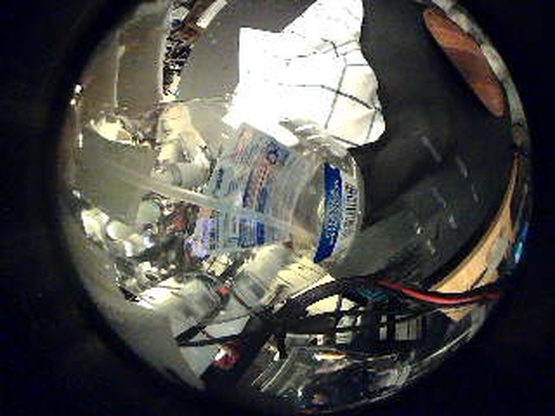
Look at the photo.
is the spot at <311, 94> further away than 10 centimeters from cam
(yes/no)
yes

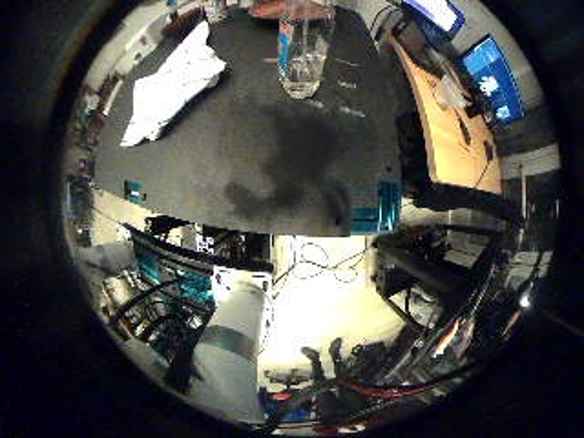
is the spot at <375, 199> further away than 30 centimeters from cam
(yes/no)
no

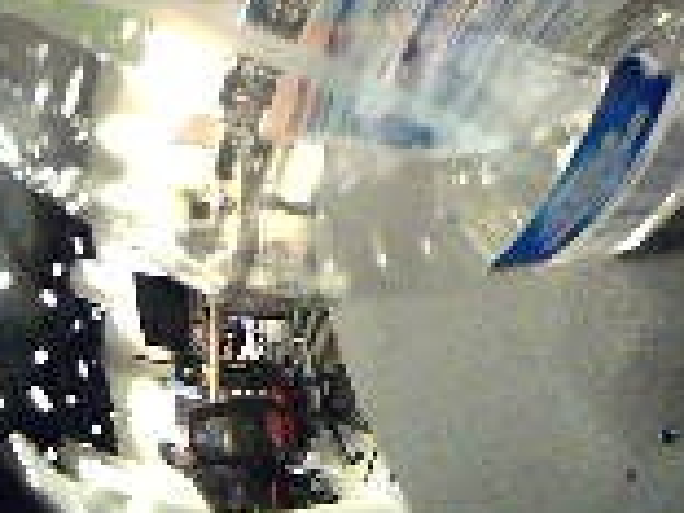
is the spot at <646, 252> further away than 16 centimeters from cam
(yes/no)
no

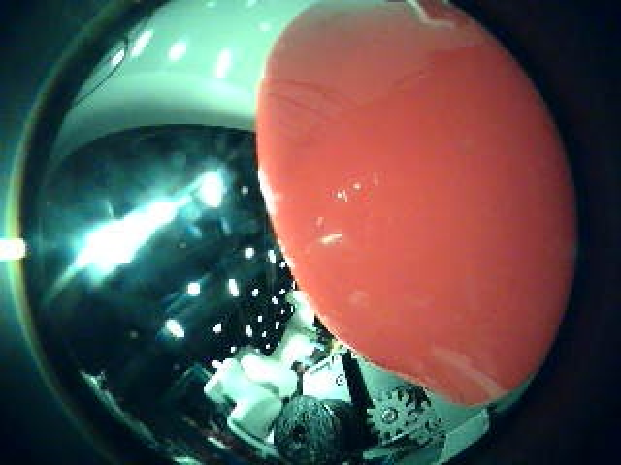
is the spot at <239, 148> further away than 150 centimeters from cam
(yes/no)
yes

